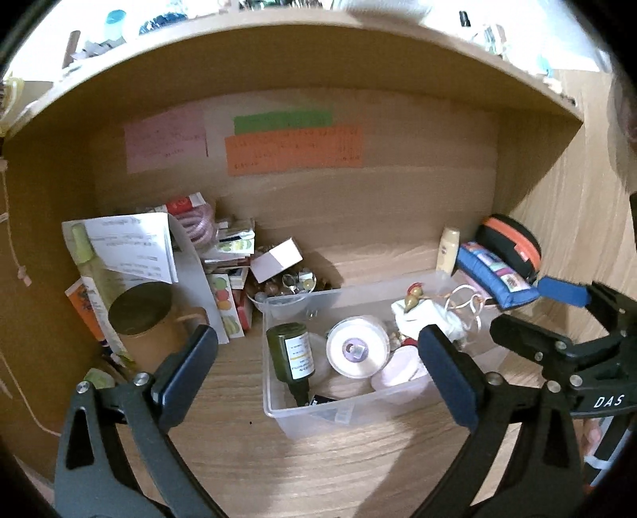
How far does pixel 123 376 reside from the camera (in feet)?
0.77

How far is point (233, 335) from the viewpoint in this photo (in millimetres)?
332

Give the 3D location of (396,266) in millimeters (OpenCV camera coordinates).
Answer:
(154, 18, 463)

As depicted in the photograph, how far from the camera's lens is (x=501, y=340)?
106 mm

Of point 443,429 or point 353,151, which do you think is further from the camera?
point 353,151

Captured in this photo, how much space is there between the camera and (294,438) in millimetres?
200

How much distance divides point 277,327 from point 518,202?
0.49 m

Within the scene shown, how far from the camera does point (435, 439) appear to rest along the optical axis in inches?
7.09

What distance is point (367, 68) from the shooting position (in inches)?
8.11

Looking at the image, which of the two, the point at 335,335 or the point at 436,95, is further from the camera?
the point at 436,95

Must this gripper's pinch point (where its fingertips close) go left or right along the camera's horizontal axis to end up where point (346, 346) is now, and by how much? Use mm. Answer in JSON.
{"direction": "right", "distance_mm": 30}

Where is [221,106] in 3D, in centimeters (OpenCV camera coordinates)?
(-14.0, -22.0, 28.9)

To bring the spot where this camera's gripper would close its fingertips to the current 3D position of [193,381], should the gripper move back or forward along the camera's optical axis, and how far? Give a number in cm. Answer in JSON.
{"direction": "back", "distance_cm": 5.3}

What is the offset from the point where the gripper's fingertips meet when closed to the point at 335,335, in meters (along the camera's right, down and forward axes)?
(0.018, 0.048, 0.121)

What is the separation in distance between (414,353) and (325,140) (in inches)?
12.25

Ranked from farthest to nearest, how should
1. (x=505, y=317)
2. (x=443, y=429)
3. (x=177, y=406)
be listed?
1. (x=443, y=429)
2. (x=505, y=317)
3. (x=177, y=406)

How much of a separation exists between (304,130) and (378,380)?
342 millimetres

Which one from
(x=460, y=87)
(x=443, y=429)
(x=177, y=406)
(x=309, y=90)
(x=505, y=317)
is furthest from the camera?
(x=309, y=90)

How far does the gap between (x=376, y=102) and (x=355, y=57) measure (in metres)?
0.17

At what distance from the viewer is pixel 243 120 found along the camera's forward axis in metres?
0.31

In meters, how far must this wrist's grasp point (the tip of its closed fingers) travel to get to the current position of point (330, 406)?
0.09

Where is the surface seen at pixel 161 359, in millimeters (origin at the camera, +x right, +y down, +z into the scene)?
(-177, 116, 219)

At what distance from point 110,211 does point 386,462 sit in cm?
53.2

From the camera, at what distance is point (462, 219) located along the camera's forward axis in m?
0.44

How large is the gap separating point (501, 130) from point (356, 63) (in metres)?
0.39

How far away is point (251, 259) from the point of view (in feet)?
1.10
